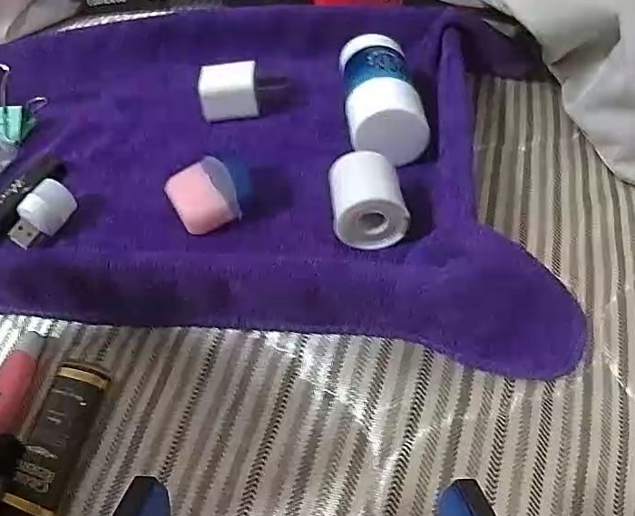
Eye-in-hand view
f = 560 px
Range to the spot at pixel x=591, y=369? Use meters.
around 0.19 m
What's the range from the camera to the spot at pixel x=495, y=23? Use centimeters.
around 29 cm
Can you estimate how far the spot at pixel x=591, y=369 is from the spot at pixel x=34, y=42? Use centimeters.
around 40 cm
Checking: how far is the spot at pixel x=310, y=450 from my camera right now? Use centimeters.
around 18 cm
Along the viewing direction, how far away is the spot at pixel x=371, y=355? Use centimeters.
around 20 cm
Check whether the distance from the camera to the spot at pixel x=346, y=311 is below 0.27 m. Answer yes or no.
yes
